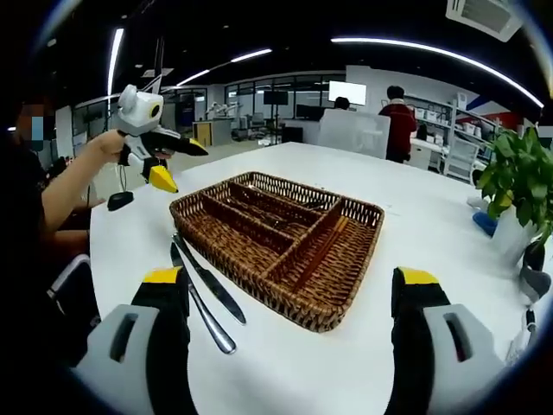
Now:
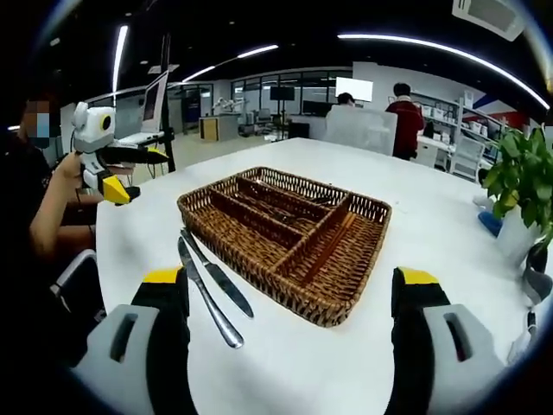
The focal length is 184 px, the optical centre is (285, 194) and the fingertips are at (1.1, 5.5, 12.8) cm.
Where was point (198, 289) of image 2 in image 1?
[191, 294]
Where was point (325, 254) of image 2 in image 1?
[317, 259]
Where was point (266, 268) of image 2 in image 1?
[257, 274]
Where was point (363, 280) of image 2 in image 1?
[355, 285]
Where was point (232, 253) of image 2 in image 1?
[223, 259]
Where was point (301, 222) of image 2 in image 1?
[292, 227]
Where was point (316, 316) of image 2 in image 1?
[308, 321]
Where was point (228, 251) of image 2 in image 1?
[219, 256]
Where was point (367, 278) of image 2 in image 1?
[360, 283]
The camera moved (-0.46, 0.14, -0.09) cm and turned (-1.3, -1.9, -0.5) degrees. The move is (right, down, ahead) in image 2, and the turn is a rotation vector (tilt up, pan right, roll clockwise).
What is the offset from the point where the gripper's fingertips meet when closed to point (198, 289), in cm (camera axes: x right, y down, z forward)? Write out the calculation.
Match in image 1: (191, 294)
Lens distortion: too large to triangulate
Estimated depth ≈ 20.3 cm
Right of the camera ≈ -11.7 cm
Down from the camera ≈ 12.9 cm
Offset = (right, down, depth) − fingertips = (-11.7, 12.9, 20.3) − (1.1, 5.5, 12.8) = (-12.8, 7.4, 7.5) cm
Between the fingers? no
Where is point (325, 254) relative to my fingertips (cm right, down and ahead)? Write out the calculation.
Match in image 1: (317, 259)
Lens distortion: small
With the camera's turn undone = (317, 259) rotated by (1.3, 1.9, 0.5) degrees = (323, 255)
Disparity in x = 323 − 325 = -2 px, too small to triangulate
Estimated depth ≈ 26.6 cm
Right of the camera ≈ 6.1 cm
Down from the camera ≈ 9.3 cm
Offset = (right, down, depth) − fingertips = (6.1, 9.3, 26.6) − (1.1, 5.5, 12.8) = (5.0, 3.8, 13.8) cm
Between the fingers? no
